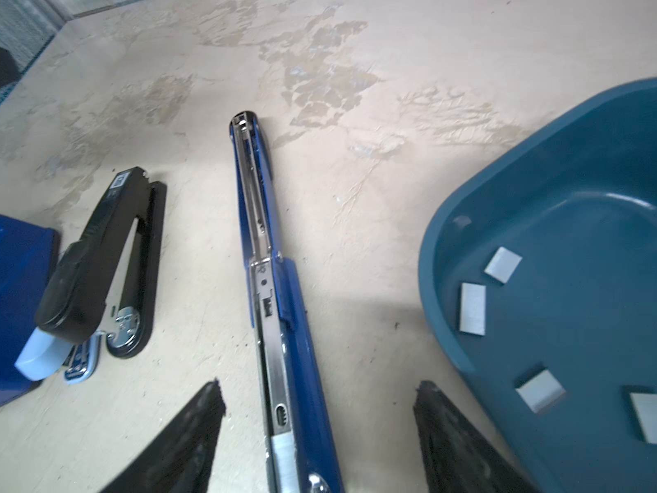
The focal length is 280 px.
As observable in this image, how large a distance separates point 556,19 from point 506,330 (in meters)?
0.256

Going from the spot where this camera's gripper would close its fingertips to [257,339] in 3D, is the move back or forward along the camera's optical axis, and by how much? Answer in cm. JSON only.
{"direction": "forward", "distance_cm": 6.9}

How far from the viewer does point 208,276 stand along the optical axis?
0.723 ft

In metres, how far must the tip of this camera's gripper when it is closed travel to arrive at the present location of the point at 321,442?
0.071

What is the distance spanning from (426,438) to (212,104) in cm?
34.2

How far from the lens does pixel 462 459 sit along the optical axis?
0.067m

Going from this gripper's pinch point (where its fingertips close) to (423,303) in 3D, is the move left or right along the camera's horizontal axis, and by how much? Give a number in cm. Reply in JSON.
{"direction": "right", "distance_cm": 4.2}

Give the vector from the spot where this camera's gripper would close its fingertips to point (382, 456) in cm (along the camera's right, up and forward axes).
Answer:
(3.3, -5.5, 5.6)

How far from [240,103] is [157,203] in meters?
0.132

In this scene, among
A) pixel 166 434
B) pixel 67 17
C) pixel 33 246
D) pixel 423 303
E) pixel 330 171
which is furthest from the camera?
pixel 67 17

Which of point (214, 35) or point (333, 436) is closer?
point (333, 436)

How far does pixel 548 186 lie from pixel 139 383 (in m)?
0.298

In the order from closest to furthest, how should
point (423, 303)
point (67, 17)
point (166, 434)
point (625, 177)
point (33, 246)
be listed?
point (166, 434), point (423, 303), point (625, 177), point (33, 246), point (67, 17)

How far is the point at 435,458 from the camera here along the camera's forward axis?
3.30 inches

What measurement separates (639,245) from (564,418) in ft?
0.324

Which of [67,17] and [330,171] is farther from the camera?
[67,17]

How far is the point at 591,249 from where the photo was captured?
0.163m

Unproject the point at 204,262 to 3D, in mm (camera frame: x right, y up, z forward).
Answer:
(-103, -12, 226)

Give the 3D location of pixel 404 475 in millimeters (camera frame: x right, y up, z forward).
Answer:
(39, -110, 145)

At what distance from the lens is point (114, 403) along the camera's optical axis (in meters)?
0.197

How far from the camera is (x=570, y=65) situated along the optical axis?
219 millimetres

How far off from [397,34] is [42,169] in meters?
0.456

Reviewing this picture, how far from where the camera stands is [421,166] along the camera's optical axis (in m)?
0.214

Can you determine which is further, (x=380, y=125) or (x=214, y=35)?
(x=214, y=35)

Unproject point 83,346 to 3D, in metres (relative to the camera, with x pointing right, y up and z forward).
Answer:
(-0.192, -0.073, 0.211)

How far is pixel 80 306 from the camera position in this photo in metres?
0.170

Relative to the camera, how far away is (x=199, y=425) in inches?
3.05
